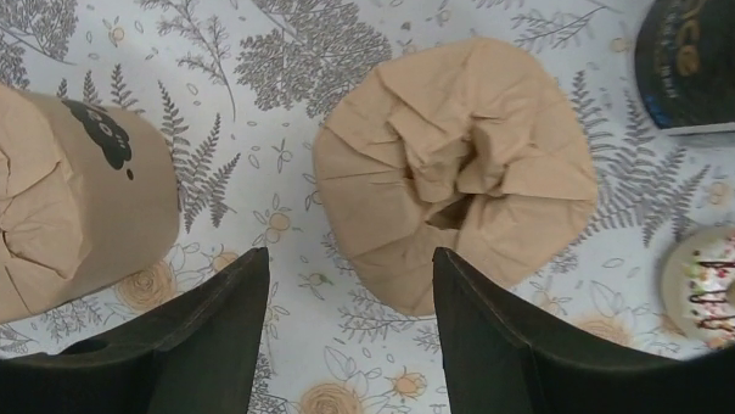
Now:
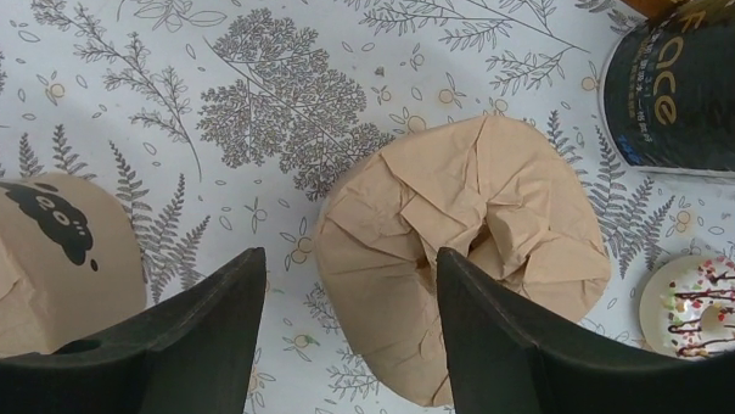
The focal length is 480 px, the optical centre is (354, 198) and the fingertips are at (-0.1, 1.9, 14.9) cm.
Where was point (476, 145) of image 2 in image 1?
[466, 63]
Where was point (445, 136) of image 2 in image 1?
[438, 55]
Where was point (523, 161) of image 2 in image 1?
[512, 81]
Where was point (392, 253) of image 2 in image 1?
[381, 160]
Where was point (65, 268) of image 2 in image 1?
[103, 169]
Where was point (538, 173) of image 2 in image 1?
[525, 91]
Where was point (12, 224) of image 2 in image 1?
[60, 118]
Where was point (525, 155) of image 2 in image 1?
[514, 75]
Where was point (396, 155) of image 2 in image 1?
[390, 70]
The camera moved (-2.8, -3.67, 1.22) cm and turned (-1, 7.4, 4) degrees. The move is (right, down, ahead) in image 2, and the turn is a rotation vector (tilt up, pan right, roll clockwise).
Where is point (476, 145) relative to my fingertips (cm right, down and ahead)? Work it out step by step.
Match in image 1: (466, 63)
Lens distortion: small
Corrected for the turn = (466, 63) rotated by (1, -7.4, -4) degrees = (393, 51)
Parallax in y = 51 - 145 = -94 px
Pixels from centre = 51 - 198 = -147 px
Depth = (focal length * move down - pixels from centre * move ahead) / parallax = (480 * (-3.67) - (-147) * 1.22) / (-94) = (-1761.6 - (-179.34)) / (-94) = -1582.26 / (-94) = 16.8 cm
Right of the camera = (x - centre x) * depth / focal length = (476 - 354) * 16.8 / 480 = 4.3 cm
Down from the camera = (y - centre y) * depth / focal length = (145 - 198) * 16.8 / 480 = -1.9 cm
From the fingertips = (right, down, depth) - fingertips = (4.3, -1.9, 16.8) - (-0.1, 1.9, 14.9) = (4.4, -3.8, 1.9) cm
Is that point where the fingertips would close? no
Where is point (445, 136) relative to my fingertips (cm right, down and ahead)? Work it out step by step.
Match in image 1: (438, 55)
Lens distortion: small
Corrected for the turn = (438, 55) rotated by (1, -7.4, -4) degrees = (365, 44)
Parallax in y = 44 - 136 = -92 px
Pixels from centre = 44 - 198 = -154 px
Depth = (focal length * move down - pixels from centre * move ahead) / parallax = (480 * (-3.67) - (-154) * 1.22) / (-92) = (-1761.6 - (-187.88)) / (-92) = -1573.72 / (-92) = 17.1 cm
Right of the camera = (x - centre x) * depth / focal length = (445 - 354) * 17.1 / 480 = 3.2 cm
Down from the camera = (y - centre y) * depth / focal length = (136 - 198) * 17.1 / 480 = -2.2 cm
From the fingertips = (right, down, depth) - fingertips = (3.2, -2.2, 17.1) - (-0.1, 1.9, 14.9) = (3.3, -4.1, 2.2) cm
Is that point where the fingertips would close? no
